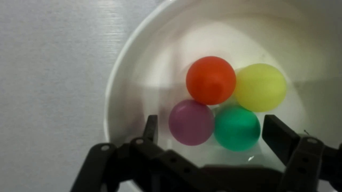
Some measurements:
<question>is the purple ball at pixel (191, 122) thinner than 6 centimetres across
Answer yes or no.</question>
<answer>Yes</answer>
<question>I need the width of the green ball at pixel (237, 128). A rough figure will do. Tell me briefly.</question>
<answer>4 centimetres or so.</answer>
